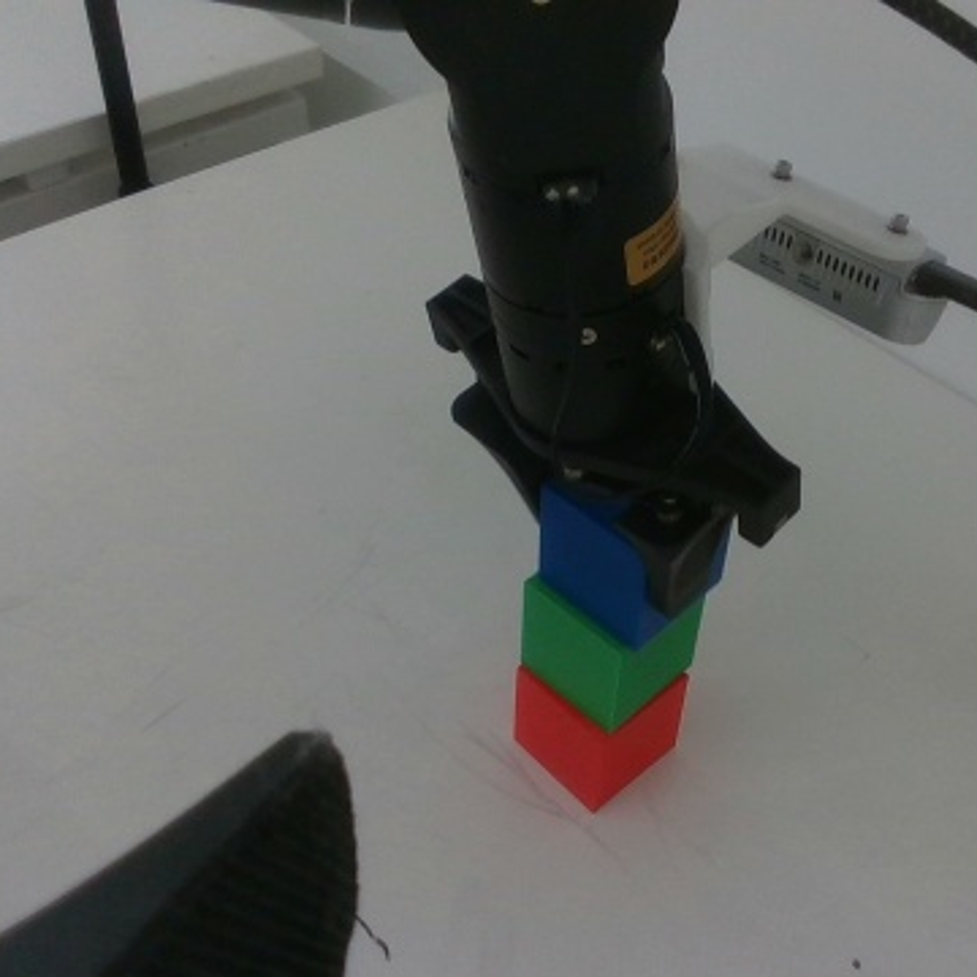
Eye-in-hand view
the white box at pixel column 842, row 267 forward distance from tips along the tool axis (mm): 274
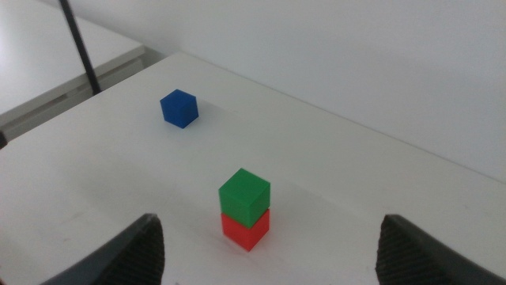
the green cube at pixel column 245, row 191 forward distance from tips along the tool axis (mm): 314
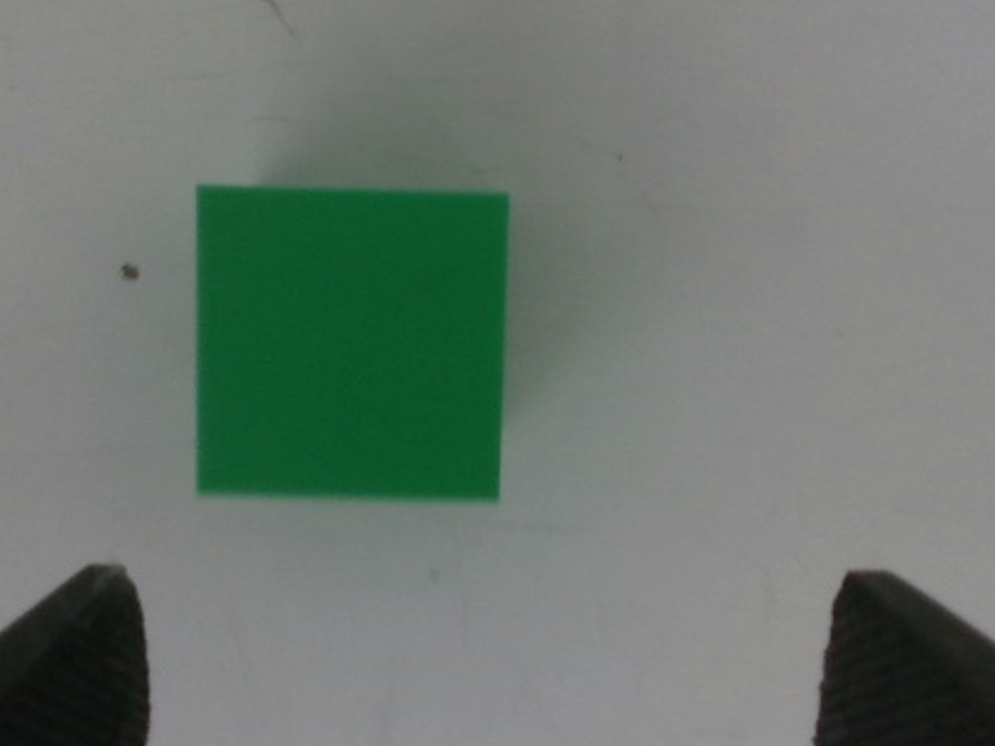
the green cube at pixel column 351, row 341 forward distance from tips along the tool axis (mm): 71
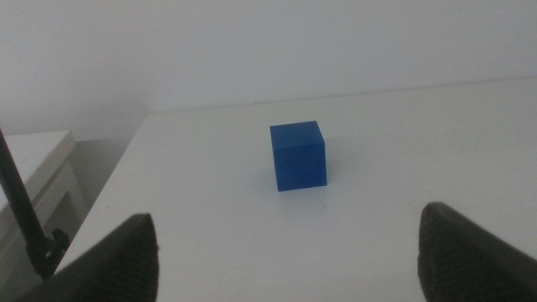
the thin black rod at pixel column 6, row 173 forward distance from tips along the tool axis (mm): 266
